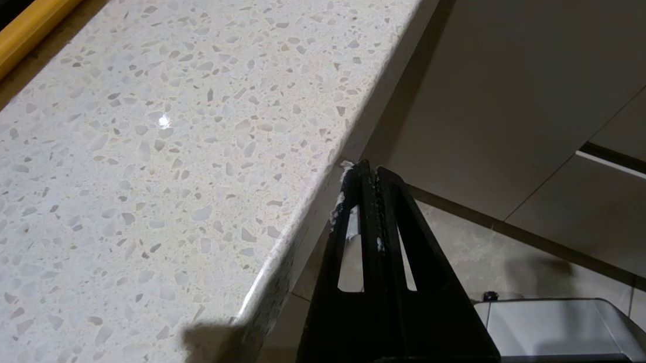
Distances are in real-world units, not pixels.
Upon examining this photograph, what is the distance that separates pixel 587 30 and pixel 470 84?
0.589 ft

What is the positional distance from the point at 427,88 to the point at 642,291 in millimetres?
788

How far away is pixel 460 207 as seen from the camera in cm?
102.5

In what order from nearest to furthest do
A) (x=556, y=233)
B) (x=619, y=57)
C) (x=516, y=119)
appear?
(x=619, y=57), (x=516, y=119), (x=556, y=233)

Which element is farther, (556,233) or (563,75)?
(556,233)

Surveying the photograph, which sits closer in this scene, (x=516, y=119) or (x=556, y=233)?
(x=516, y=119)

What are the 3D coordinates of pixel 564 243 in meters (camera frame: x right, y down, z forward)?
(0.563, 0.145, 0.857)

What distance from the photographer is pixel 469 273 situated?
94.4 cm

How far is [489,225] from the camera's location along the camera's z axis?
3.276 feet

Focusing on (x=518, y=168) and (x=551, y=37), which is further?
(x=518, y=168)

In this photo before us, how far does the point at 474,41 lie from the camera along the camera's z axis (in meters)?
0.522

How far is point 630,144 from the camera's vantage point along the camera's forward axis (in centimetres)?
54.0

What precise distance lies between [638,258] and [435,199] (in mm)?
469

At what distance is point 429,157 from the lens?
0.825 metres

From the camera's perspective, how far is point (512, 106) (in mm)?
590

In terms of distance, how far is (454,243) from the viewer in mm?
983

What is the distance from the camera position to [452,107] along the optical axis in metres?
0.654

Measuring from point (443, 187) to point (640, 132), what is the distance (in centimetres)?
43.2

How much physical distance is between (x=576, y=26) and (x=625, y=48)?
0.204 feet

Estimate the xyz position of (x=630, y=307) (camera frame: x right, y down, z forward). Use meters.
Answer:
(0.747, 0.306, 0.874)

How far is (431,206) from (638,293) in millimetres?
545

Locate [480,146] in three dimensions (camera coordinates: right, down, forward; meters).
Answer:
(0.296, -0.068, 0.707)

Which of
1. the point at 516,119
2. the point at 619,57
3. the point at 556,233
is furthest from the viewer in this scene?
the point at 556,233
